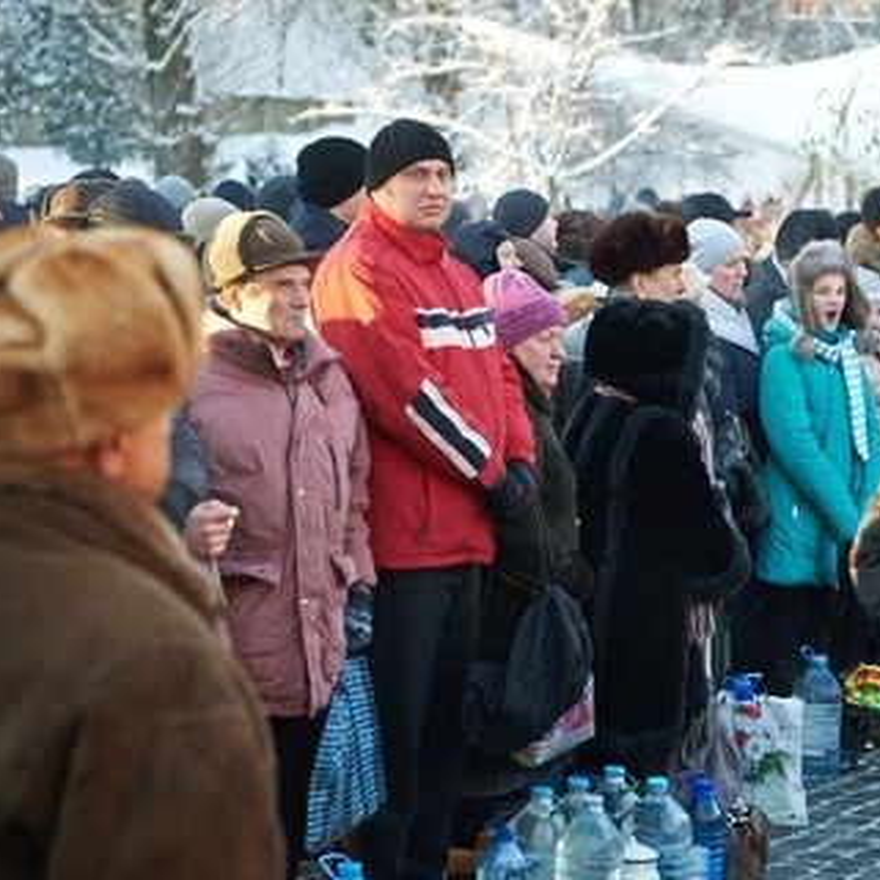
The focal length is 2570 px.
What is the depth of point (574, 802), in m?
7.469
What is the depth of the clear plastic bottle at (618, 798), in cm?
760.2
